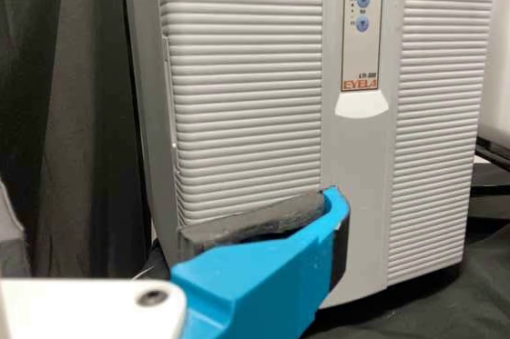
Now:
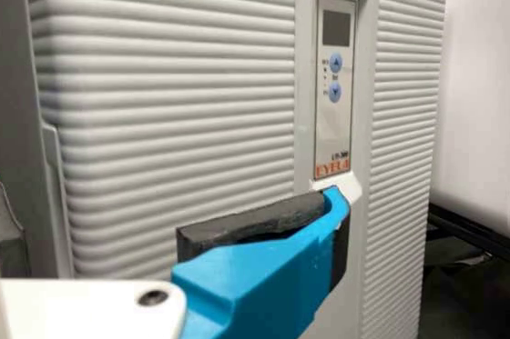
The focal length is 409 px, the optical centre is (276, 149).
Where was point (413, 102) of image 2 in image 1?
[451, 37]
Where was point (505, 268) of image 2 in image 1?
out of view
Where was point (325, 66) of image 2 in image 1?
[353, 2]
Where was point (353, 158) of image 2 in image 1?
[381, 79]
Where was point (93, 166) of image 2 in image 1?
[180, 60]
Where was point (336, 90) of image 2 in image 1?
[363, 22]
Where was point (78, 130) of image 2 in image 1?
[173, 37]
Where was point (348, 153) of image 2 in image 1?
[376, 74]
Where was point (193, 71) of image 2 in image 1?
[242, 3]
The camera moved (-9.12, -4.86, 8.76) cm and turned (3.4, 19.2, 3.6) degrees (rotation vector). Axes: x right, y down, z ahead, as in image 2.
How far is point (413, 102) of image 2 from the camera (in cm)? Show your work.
In image 1: (451, 37)
Lens distortion: small
With the camera's turn undone = (451, 37) rotated by (-3.4, -19.2, -3.6) degrees = (297, 65)
Parallax in x = 297 - 413 = -116 px
Pixels from centre = 297 - 276 = 21 px
Depth = (focal length * move right - pixels from centre * move ahead) / parallax = (409 * (-9.12) - 21 * 8.76) / (-116) = (-3730.08 - 183.96) / (-116) = -3914.04 / (-116) = 33.7 cm
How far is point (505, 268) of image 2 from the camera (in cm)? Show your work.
In image 1: out of view, so can't triangulate
Depth by eye ~ 61.6 cm
